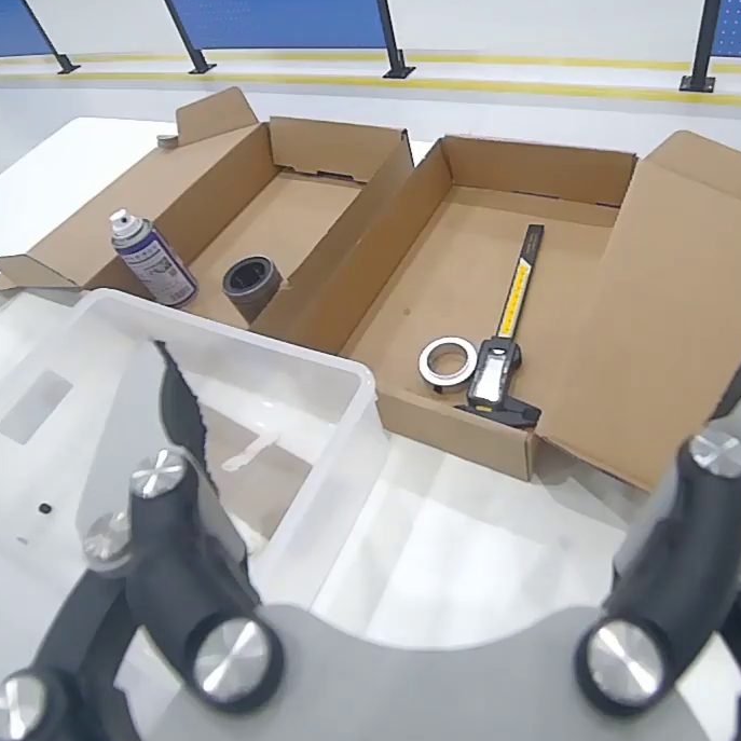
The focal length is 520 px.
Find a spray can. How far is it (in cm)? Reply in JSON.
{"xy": [141, 246], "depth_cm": 49.9}
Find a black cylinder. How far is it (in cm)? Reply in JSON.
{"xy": [251, 282], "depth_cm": 49.0}
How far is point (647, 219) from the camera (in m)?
0.440
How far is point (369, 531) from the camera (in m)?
0.371
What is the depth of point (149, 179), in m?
0.714
